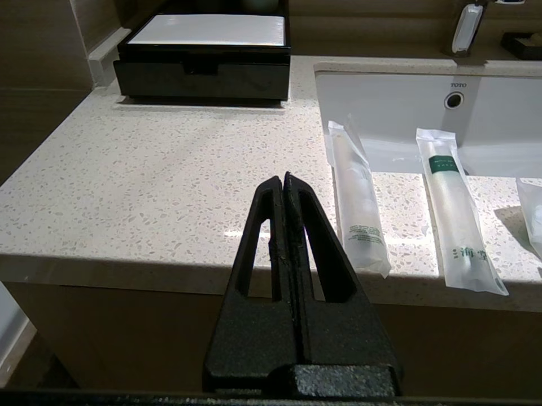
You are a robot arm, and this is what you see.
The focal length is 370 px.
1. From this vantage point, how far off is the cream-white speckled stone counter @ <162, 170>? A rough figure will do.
Roughly 0.36 m from the viewpoint.
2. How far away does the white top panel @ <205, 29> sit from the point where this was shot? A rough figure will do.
Estimated at 0.49 m.
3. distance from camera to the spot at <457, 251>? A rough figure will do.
0.27 m.
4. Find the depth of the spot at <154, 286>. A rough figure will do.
Roughly 0.29 m from the viewpoint.
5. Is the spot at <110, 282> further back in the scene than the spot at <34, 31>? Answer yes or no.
No.
